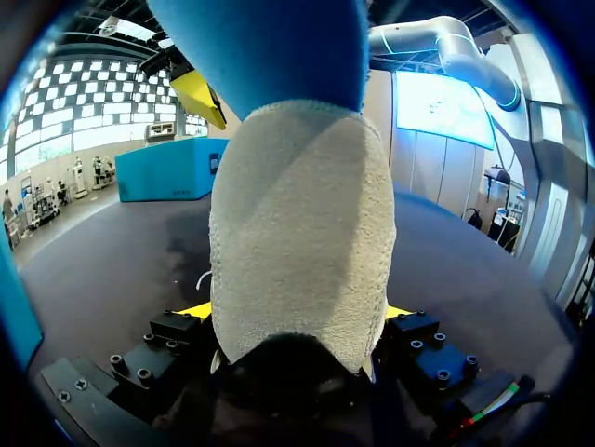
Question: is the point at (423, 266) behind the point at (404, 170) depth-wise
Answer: No

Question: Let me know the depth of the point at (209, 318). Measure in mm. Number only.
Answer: 78

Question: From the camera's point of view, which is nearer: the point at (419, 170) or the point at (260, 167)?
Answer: point at (260, 167)

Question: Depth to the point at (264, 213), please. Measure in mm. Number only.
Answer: 56

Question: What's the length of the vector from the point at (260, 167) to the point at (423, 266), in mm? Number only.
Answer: 218

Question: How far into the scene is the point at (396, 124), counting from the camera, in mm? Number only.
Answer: 1633

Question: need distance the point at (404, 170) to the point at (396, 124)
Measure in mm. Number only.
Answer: 565

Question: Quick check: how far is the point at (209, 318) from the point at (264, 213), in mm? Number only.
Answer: 60

